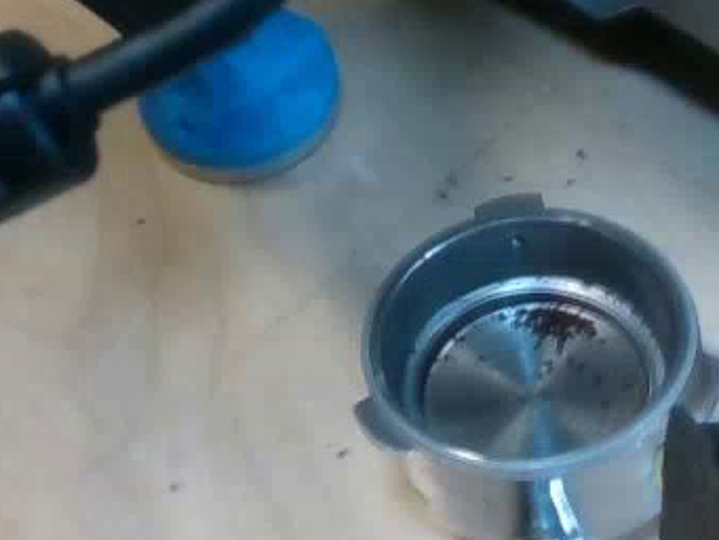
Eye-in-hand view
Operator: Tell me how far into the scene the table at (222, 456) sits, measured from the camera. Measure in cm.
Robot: About 27.0 cm from the camera.
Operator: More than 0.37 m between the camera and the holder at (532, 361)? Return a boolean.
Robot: false
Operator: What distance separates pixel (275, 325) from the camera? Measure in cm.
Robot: Close to 28.7 cm.
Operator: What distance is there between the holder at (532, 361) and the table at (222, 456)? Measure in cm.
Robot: Best guess: 6.8 cm.
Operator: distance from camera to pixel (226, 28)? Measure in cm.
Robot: I'd estimate 16.6 cm.
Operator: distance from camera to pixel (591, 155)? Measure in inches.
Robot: Looks like 12.0 in.
